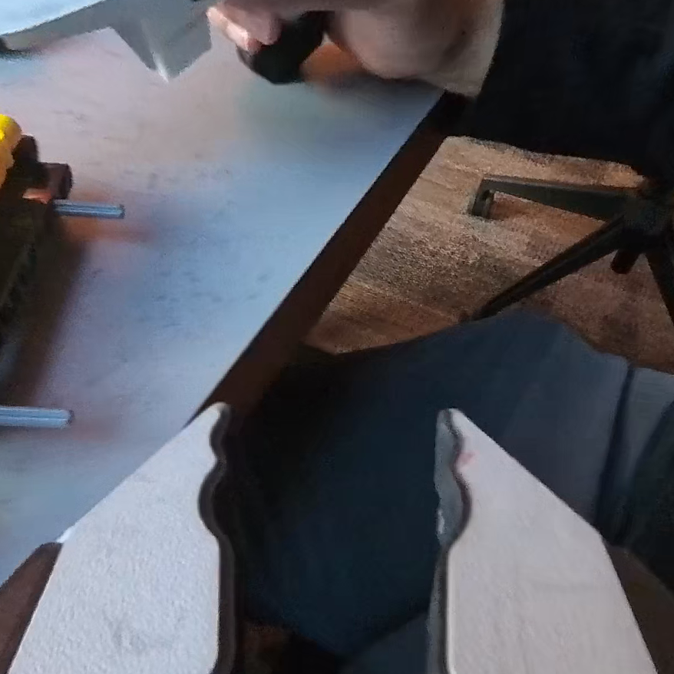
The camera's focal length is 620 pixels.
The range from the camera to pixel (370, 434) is 11.7 in.
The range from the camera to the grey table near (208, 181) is 9.5 in.
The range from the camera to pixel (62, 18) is 7.1 in.
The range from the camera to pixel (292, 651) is 11.9 in.
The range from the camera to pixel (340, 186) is 9.7 in.
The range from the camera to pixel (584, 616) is 2.9 in.
